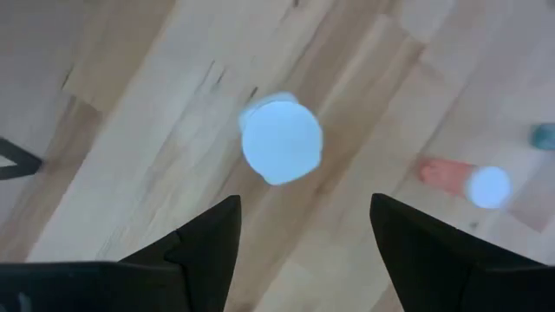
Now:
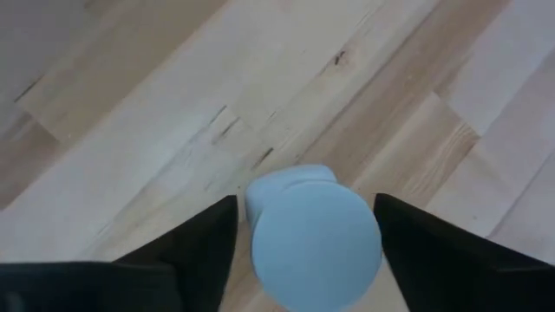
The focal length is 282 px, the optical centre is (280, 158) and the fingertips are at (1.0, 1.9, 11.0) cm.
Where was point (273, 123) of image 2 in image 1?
[254, 66]
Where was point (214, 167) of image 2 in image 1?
[216, 110]
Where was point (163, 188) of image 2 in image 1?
[182, 134]
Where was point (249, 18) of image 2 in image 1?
out of view
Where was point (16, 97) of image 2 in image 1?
[62, 83]
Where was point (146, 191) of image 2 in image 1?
[171, 139]
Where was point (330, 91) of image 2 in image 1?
[295, 30]
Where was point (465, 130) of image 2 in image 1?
[412, 42]
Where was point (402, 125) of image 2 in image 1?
[359, 47]
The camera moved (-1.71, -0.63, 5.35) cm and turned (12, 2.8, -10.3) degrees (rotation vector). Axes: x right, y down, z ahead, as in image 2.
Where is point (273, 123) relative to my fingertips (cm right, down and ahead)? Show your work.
Match in image 1: (254, 66)
Lens distortion: small
Corrected for the turn = (254, 66) rotated by (-12, -2.8, 10.3) degrees = (253, 123)
Disparity in x = 253 - 273 = -20 px
Pixels from centre = 253 - 280 = -27 px
Depth = (focal length × move right - pixels from centre × move ahead) / disparity = (282 × (-1.71) - (-27) × 5.35) / (-20) = (-482.22 - (-144.45)) / (-20) = -337.77 / (-20) = 16.9 cm
Right of the camera = (x - centre x) × depth / focal length = (273 - 280) × 16.9 / 282 = -0.4 cm
Down from the camera = (y - centre y) × depth / focal length = (123 - 158) × 16.9 / 282 = -2.1 cm
From the fingertips = (right, down, depth) - fingertips = (-0.4, -2.1, 16.9) - (1.0, 1.9, 11.0) = (-1.4, -4.0, 5.9) cm
Between the fingers? no
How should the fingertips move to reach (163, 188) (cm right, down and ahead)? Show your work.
Match in image 1: (182, 134)
Lens distortion: small, but the parallax is too slight for a reliable depth
Depth by eye ≈ 15.8 cm
Right of the camera = (x - centre x) × depth / focal length = (163 - 280) × 15.8 / 282 = -6.6 cm
Down from the camera = (y - centre y) × depth / focal length = (188 - 158) × 15.8 / 282 = 1.7 cm
From the fingertips = (right, down, depth) - fingertips = (-6.6, 1.7, 15.8) - (1.0, 1.9, 11.0) = (-7.6, -0.2, 4.8) cm
Between the fingers? no
